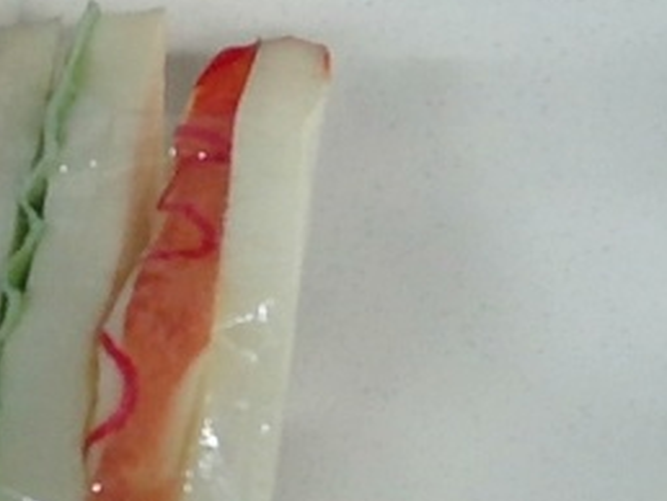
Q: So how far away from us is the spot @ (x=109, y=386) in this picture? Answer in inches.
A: 4.7
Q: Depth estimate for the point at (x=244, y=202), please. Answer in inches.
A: 5.4
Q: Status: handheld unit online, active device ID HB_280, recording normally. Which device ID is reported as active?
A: HB_280
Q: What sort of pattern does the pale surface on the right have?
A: Faint, fine speckles
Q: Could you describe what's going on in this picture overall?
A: Part of what looks like a sandwich with pale bread and colourful fillings, covered in shiny clear wrap, sits on the left side of the view. The rest of the picture is a plain, pale surface with nothing else on it.
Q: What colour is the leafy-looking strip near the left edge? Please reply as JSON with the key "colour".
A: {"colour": "green"}
